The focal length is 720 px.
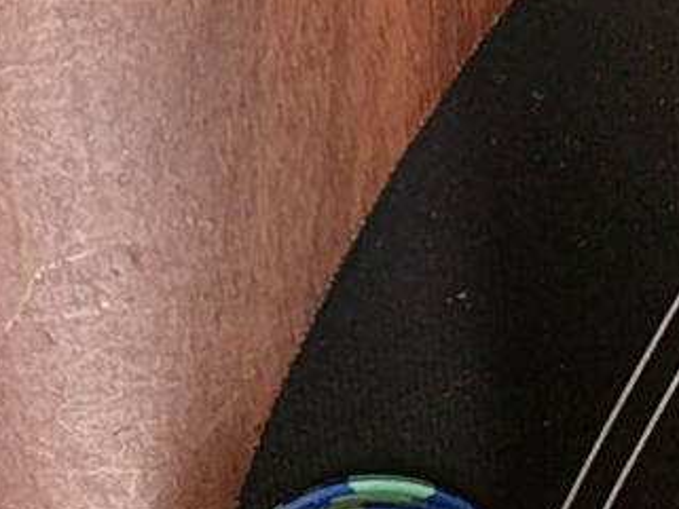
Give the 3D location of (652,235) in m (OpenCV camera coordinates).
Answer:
(0.044, -0.002, 0.095)

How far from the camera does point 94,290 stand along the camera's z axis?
95 mm

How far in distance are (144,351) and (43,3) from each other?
51 mm

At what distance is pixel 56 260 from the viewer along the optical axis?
95 mm

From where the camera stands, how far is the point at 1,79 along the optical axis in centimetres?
9.3

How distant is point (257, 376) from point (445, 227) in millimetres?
32

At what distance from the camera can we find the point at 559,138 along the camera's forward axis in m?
0.094

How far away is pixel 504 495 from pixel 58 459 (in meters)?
0.064

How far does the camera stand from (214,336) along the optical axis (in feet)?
0.316

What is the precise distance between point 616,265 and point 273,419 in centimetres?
5.2

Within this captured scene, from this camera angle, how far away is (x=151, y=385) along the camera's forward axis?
0.096 m

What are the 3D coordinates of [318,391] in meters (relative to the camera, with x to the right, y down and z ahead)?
(-0.003, 0.018, 0.095)

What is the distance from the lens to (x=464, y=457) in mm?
96

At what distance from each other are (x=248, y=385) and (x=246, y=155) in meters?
0.031

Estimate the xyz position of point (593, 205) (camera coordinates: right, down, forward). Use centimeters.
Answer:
(3.5, -0.6, 9.5)

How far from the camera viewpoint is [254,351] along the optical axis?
0.097 metres

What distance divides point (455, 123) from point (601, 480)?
0.056 metres

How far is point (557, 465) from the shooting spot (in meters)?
0.097
